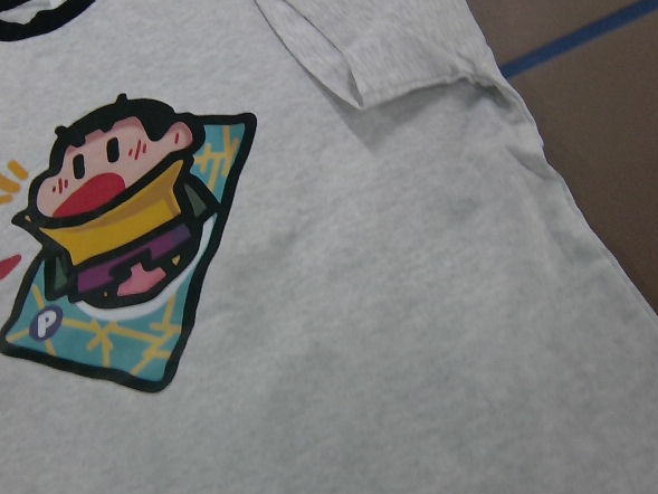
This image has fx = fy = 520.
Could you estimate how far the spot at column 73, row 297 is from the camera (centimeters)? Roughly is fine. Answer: 33 centimeters.
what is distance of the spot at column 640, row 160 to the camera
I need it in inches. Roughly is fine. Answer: 11 inches.
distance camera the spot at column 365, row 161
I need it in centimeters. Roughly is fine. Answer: 30 centimeters.
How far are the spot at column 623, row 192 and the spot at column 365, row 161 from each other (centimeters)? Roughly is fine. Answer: 14 centimeters.
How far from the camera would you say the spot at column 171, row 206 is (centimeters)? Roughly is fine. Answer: 33 centimeters.
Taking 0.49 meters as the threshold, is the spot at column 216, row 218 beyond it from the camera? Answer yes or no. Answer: No.
